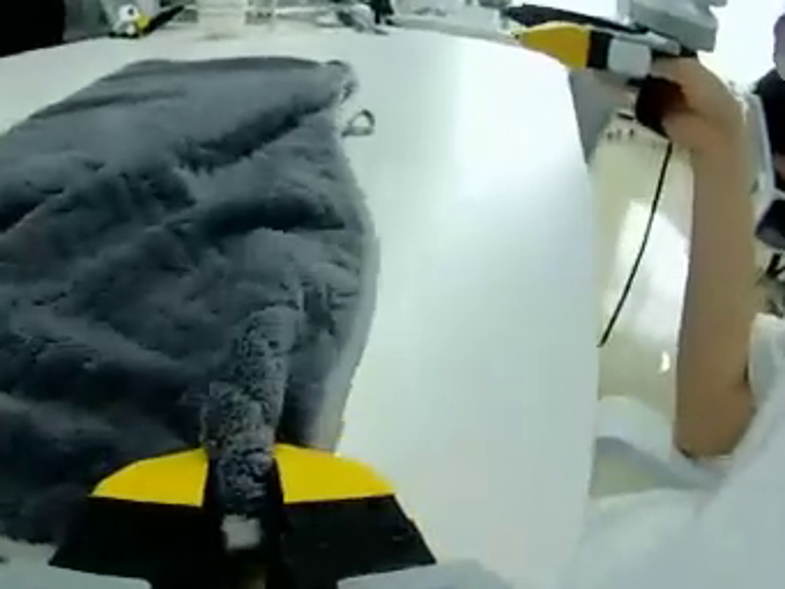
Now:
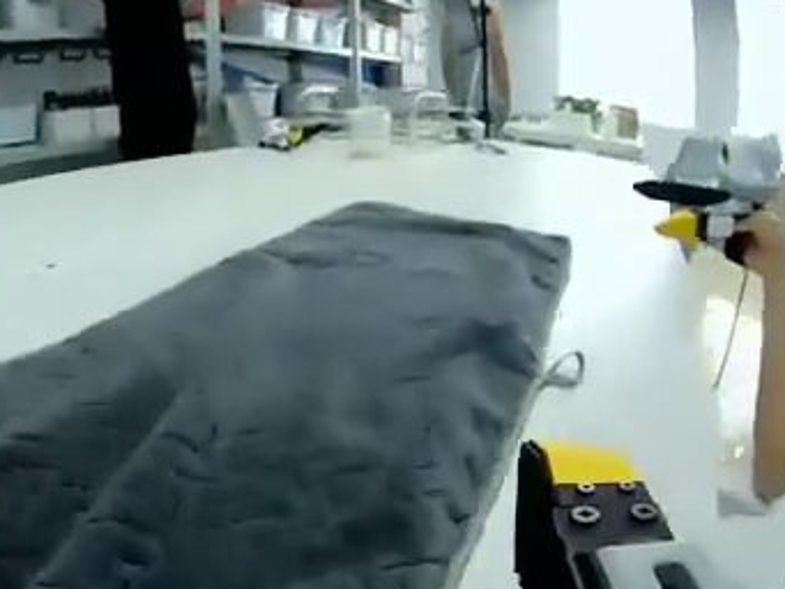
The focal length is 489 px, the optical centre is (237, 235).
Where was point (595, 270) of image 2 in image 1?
[441, 141]
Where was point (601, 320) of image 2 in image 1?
[422, 205]
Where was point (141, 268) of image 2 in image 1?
out of view
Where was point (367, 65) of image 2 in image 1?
out of view
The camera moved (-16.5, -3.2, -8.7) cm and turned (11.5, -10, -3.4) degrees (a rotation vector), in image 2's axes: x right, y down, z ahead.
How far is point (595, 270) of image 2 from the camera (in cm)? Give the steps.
Match in image 1: (441, 141)
Lens distortion: too large to triangulate
Depth by eye ≈ 44.9 cm
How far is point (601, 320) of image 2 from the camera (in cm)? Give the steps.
Match in image 1: (422, 205)
Lens distortion: too large to triangulate
Depth by eye ≈ 33.7 cm
